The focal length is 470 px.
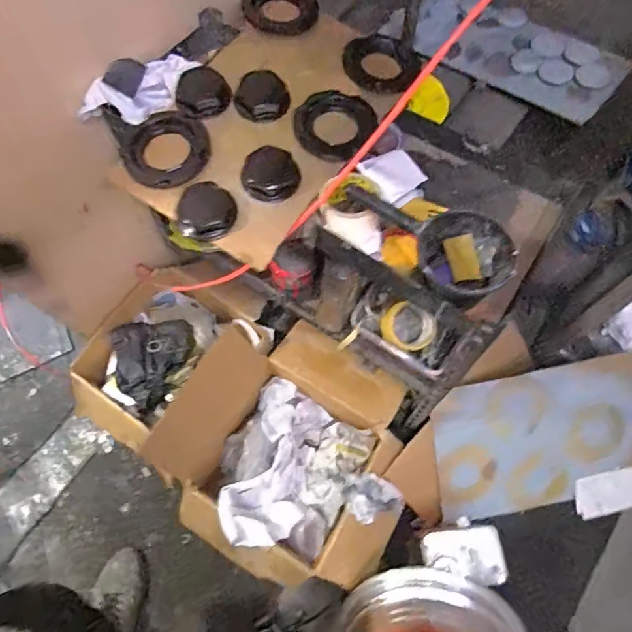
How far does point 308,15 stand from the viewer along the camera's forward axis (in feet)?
2.972

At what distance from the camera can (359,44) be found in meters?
0.865

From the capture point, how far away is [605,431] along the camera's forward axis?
1.164 meters

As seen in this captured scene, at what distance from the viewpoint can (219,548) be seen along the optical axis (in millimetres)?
1160

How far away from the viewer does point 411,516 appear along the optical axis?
119.8 cm

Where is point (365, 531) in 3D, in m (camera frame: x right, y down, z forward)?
(0.110, 0.474, 1.042)

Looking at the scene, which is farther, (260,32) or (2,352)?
(2,352)

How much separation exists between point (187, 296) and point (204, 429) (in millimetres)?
359

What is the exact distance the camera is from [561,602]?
1.113m

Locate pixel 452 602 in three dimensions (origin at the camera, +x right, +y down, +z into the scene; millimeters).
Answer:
(267, 560, 925)

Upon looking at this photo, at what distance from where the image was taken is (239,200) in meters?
0.756

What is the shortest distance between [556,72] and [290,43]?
1.924ft

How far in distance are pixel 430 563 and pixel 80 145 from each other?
1082mm

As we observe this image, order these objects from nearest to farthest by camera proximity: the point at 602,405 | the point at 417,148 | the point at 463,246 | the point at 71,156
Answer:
the point at 463,246 → the point at 417,148 → the point at 71,156 → the point at 602,405

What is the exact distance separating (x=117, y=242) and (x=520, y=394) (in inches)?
40.64

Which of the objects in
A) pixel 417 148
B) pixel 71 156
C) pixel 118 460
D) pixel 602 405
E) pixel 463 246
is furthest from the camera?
pixel 118 460

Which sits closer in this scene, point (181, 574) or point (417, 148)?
point (417, 148)

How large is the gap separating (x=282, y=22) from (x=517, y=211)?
56.7cm

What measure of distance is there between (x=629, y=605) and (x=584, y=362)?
633 mm

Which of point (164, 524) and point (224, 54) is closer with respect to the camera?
point (224, 54)

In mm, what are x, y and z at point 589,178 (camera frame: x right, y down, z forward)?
(604, -304, 1047)

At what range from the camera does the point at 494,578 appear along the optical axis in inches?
37.70

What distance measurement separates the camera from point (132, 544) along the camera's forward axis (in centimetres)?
120.5
